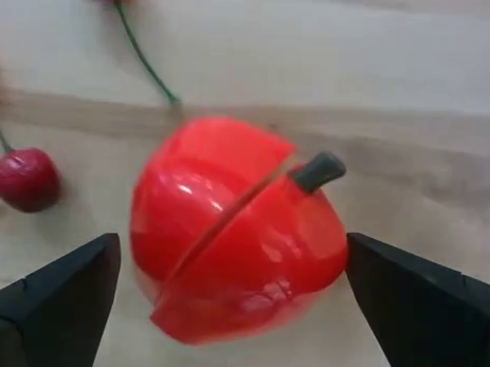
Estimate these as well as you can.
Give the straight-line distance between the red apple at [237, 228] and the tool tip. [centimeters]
3.2
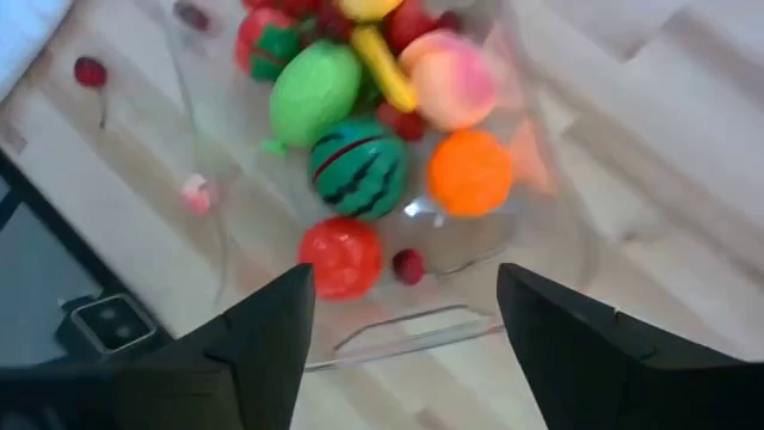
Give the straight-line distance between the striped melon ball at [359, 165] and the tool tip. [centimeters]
11.1
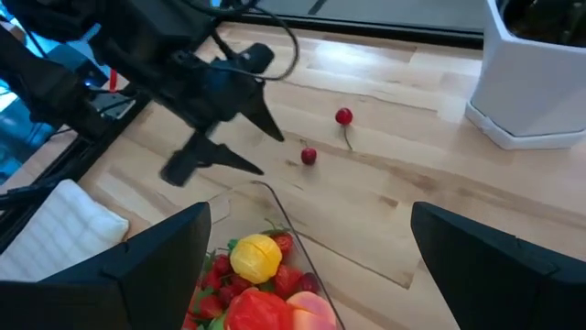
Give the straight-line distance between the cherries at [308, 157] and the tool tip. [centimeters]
29.6
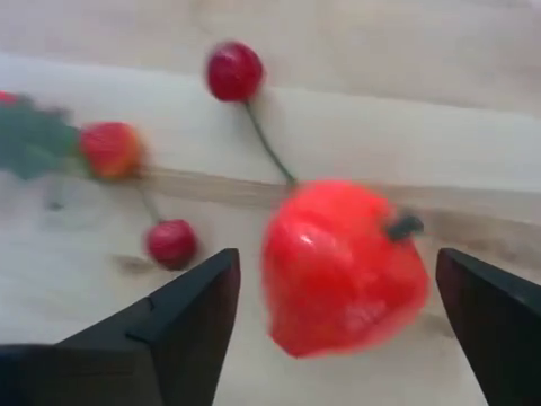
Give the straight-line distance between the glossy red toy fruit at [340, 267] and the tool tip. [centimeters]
0.9
